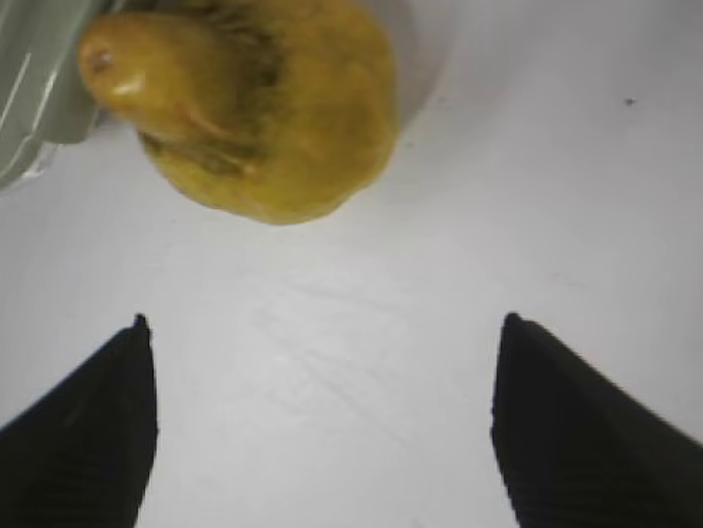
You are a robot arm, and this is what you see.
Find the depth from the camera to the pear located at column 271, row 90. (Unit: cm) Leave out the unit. 16
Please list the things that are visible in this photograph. Pear-shaped object, greyish-green object edge, two gripper fingers, pale surface
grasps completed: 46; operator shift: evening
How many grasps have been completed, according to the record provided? The record states that 46 grasps have been completed.
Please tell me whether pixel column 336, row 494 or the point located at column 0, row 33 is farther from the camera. pixel column 336, row 494
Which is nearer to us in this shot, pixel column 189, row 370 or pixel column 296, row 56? pixel column 296, row 56
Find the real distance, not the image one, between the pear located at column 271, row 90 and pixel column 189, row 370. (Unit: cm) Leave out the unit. 13
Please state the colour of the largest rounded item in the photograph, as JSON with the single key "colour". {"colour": "yellowish-brown"}
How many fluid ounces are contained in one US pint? 16 US fluid ounces
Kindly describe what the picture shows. A yellowish-brown, pear-shaped object rests on a pale surface beside the edge of a greyish-green object, with two black gripper fingers visible at the bottom of the frame.
